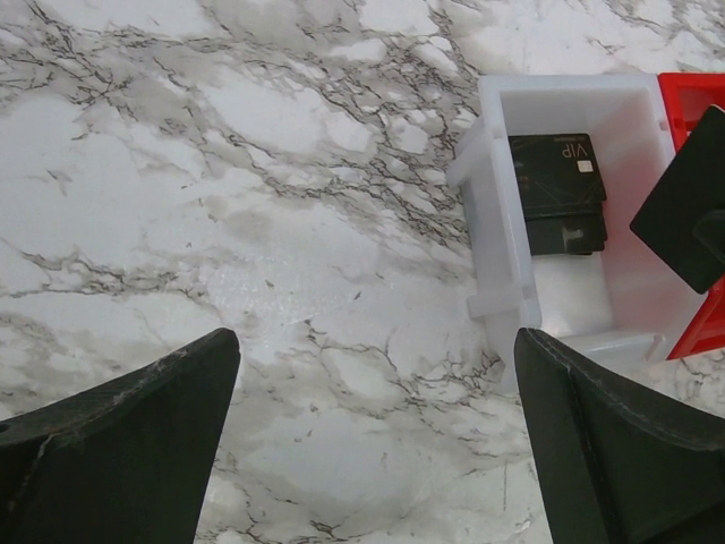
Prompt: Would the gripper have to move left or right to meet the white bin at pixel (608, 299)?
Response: Right.

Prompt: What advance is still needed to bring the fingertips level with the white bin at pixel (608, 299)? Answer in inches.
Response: 5.3 in.

